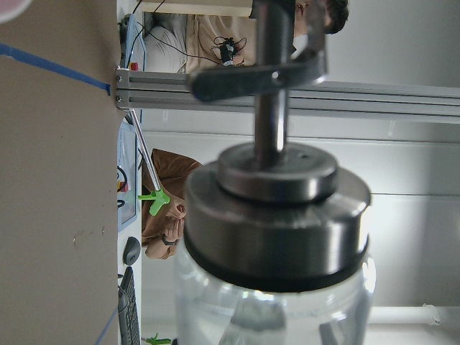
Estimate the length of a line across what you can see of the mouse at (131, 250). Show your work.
True size ≈ 8.8 cm
Opposite edges: (128, 265), (135, 239)
Size in pixels = √((135 - 128)² + (265 - 239)²) = 27 px
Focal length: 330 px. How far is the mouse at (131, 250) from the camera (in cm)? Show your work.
Distance from the camera = focal length × true size / size in pixels = 330 × 8.8 / 27 = 107.6 cm
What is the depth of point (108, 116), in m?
0.530
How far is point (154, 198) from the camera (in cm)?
119.9
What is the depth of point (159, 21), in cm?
149.7
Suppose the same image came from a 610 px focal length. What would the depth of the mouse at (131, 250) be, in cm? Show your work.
Distance from the camera = focal length × true size / size in pixels = 610 × 8.8 / 27 = 198.8 cm
